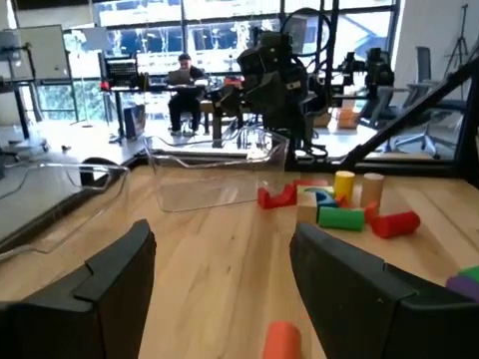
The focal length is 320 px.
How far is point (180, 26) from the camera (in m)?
3.703
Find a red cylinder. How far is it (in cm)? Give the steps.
Location: (391, 225)
Edge pixels: (372, 229), (419, 221)
Size in pixels = sqrt((419 - 372)**2 + (229 - 221)**2) = 48 px
Physical size ~ 6.4 cm
Depth = focal length * physical size / size in pixels = 320 * 6.4 / 48 = 42.7 cm
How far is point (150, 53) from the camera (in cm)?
387.3
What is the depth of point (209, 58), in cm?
370.8
